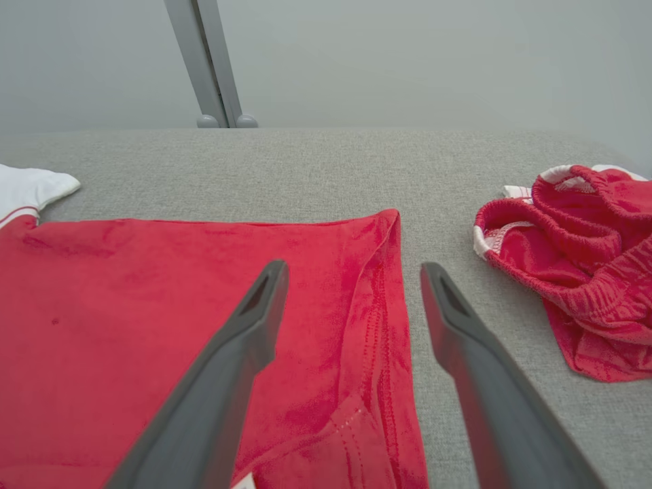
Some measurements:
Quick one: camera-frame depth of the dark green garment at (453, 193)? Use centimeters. Not in the image
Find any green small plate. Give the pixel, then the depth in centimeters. Not visible
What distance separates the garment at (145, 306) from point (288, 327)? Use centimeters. 9.0 centimetres
